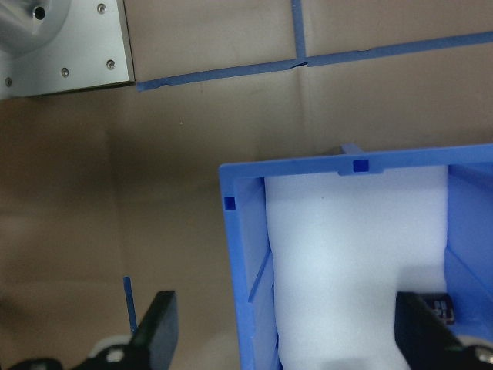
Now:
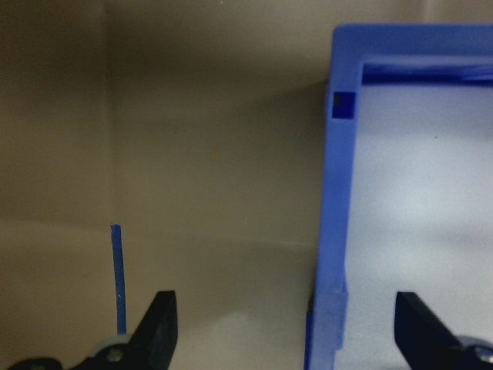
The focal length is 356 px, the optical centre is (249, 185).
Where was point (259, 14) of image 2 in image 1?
[205, 129]
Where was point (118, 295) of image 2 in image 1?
[131, 329]
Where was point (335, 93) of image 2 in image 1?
[224, 198]
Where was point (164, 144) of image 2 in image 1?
[154, 217]
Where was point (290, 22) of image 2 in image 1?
[225, 132]
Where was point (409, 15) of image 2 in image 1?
[297, 122]
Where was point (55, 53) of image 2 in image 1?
[77, 165]
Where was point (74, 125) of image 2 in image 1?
[92, 210]
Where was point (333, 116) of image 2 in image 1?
[226, 208]
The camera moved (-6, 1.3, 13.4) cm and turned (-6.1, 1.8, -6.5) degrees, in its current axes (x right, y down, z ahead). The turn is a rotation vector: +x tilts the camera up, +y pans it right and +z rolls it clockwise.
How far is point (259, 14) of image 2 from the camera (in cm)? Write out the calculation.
In image 1: (205, 129)
Lens distortion: small
Without the rotation = (205, 129) rotated by (6.1, -1.8, 6.5) degrees = (201, 84)
Parallax in y = 84 - 14 = 70 px
Pixels from centre = 84 - 185 = -101 px
Depth = (focal length · move down - pixels from centre · move ahead) / parallax = (356 · 1.3 - (-101) · 13.4) / 70 = (462.8 - (-1353.4)) / 70 = 1816.2 / 70 = 25.9 cm
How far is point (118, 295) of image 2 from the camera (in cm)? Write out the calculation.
In image 1: (131, 329)
Lens distortion: small
Without the rotation = (131, 329) rotated by (6.1, -1.8, 6.5) degrees = (110, 274)
Parallax in y = 274 - 295 = -21 px
Pixels from centre = 274 - 185 = 89 px
Depth = (focal length · move down - pixels from centre · move ahead) / parallax = (356 · 1.3 - 89 · 13.4) / (-21) = (462.8 - 1192.6) / (-21) = -729.8 / (-21) = 34.8 cm
